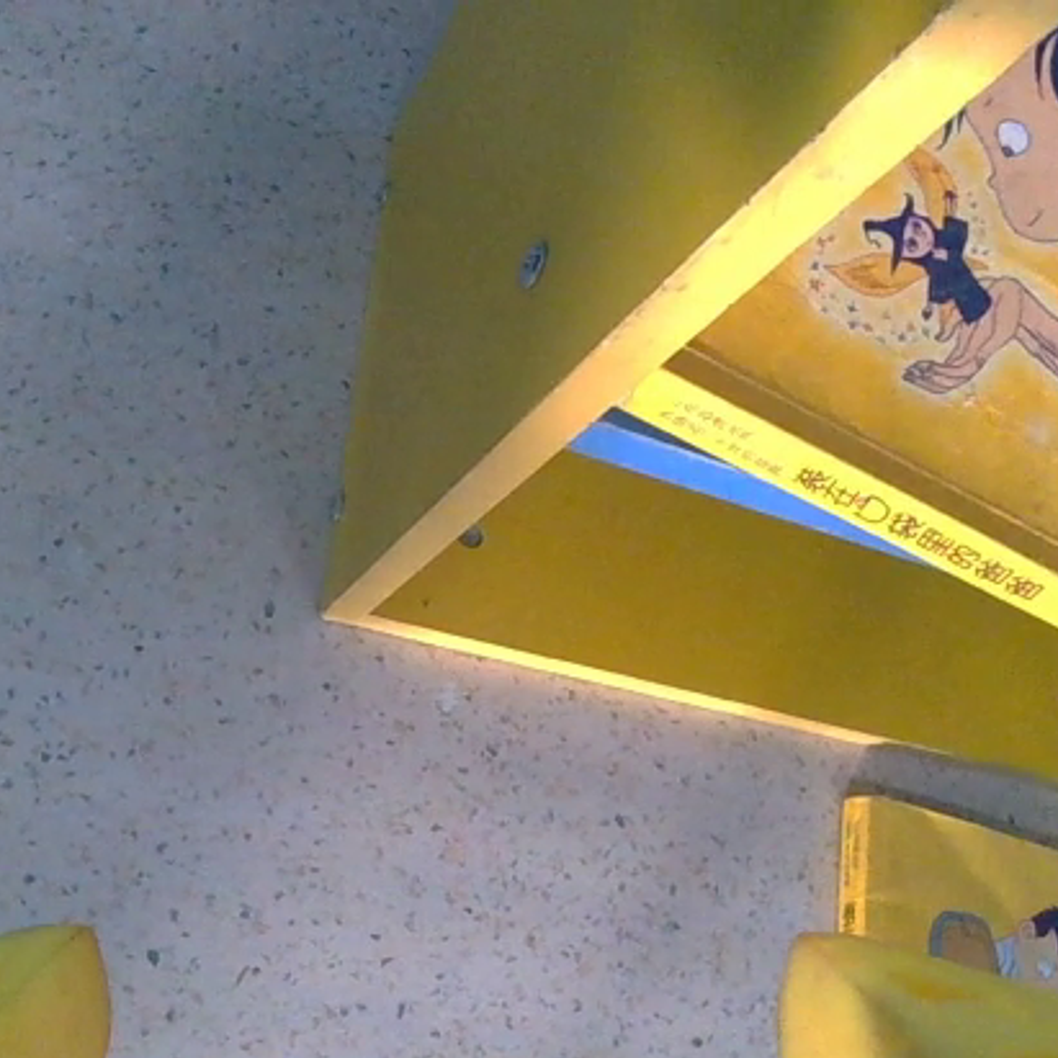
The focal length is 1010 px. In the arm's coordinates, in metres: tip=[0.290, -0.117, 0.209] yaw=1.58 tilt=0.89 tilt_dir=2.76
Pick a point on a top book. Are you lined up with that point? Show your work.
Top book: at (989, 366)
Spot straight below the gripper: (128, 967)
Offset right in the picture ≈ 0.132 m
Offset up in the picture ≈ 0.115 m
Picture right, in the arm's axes = (cos(yaw), sin(yaw)) = (cos(1.58), sin(1.58)) = (-0.009, 1.000)
Picture up, in the arm's axes = (-sin(yaw), cos(yaw)) = (-1.000, -0.009)
Move = offset right · picture right + offset up · picture up = 0.132 · (-0.009, 1.000) + 0.115 · (-1.000, -0.009) = (-0.116, 0.131) m
Goal = tip + move = (0.290, -0.117) + (-0.116, 0.131) = (0.174, 0.014) m
Length of the move = √((-0.116)² + 0.131²) = 0.175 m
Lined up (within 0.02 m)? 0.175 ≥ 0.02, so no
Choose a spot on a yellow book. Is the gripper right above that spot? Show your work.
Yellow book: at (956, 889)
Spot straight below the gripper: (128, 967)
Offset right in the picture ≈ 0.289 m
Offset up in the picture ≈ 0.026 m
Picture right, in the arm's axes = (cos(yaw), sin(yaw)) = (cos(1.58), sin(1.58)) = (-0.009, 1.000)
Picture up, in the arm's axes = (-sin(yaw), cos(yaw)) = (-1.000, -0.009)
Move = offset right · picture right + offset up · picture up = 0.289 · (-0.009, 1.000) + 0.026 · (-1.000, -0.009) = (-0.029, 0.289) m
Goal = tip + move = (0.290, -0.117) + (-0.029, 0.289) = (0.261, 0.172) m
Length of the move = √((-0.029)² + 0.289²) = 0.290 m
Lined up (within 0.02 m)? 0.290 ≥ 0.02, so no
